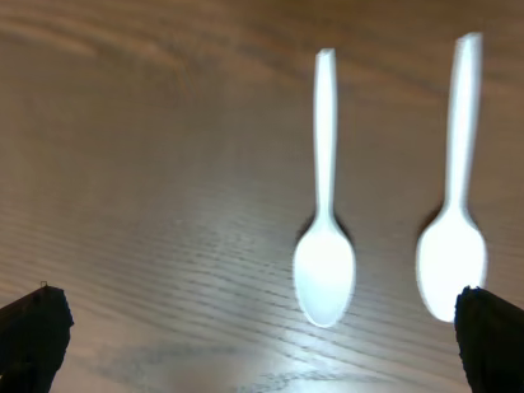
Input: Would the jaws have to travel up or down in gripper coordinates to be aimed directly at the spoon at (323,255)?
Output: down
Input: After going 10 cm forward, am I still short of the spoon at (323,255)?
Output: yes
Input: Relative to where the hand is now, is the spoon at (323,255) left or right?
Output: right
